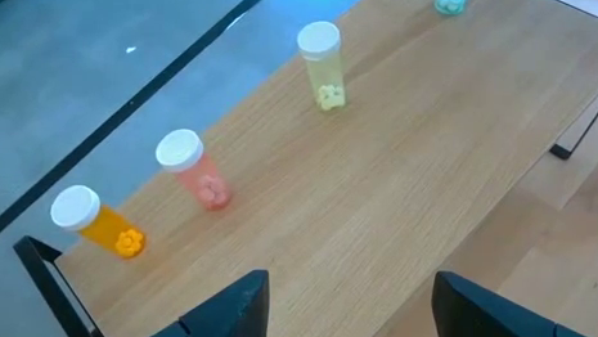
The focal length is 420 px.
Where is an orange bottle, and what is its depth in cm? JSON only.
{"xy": [81, 215], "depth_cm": 23.5}
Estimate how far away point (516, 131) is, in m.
0.278
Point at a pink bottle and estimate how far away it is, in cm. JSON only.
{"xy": [184, 160], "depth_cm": 23.7}
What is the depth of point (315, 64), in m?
0.268
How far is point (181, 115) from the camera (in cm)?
160.9
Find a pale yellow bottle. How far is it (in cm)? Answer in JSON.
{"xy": [318, 37], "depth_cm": 25.9}
